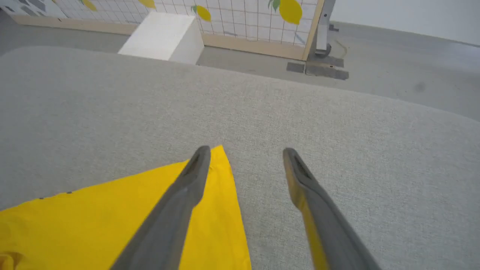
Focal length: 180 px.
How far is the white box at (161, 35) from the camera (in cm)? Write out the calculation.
Actual size: about 28.6 cm
Edges: (133, 31), (202, 41)
Size in the image = sqrt((202 - 133)^2 + (41 - 31)^2) = 70 px
Distance from the camera = focal length * actual size / size in the image = 180 * 28.6 / 70 = 73.5 cm
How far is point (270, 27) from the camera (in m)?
0.711
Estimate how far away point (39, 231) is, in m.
0.207
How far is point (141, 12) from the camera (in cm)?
81.0
